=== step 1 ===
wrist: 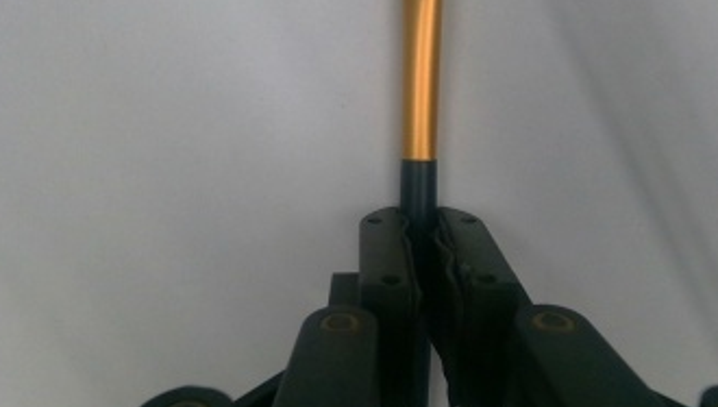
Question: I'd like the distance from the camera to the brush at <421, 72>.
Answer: 9.3 centimetres

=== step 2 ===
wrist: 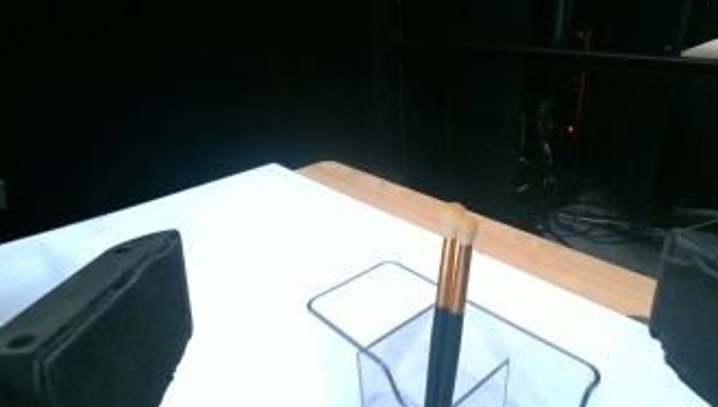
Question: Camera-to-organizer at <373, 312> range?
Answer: 27.4 centimetres

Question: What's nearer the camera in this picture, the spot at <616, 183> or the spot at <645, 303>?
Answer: the spot at <645, 303>

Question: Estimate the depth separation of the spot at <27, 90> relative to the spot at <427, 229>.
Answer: 48.6 centimetres

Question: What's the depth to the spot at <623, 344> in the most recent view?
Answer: 33.5 centimetres

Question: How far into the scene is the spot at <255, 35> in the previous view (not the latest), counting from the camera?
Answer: 10.1 centimetres

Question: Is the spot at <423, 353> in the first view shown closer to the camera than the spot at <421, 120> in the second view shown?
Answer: yes

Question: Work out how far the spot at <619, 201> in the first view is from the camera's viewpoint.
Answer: 10.2 centimetres

